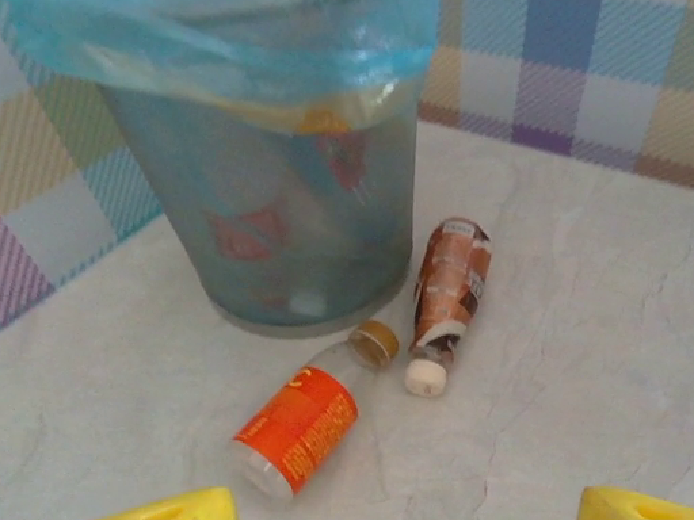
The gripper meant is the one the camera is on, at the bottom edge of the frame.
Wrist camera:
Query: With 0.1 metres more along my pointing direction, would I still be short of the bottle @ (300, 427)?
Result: yes
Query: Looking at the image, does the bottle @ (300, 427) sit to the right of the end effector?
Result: no
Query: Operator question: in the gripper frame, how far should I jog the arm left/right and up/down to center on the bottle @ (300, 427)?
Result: left by 0.069 metres and down by 0.153 metres
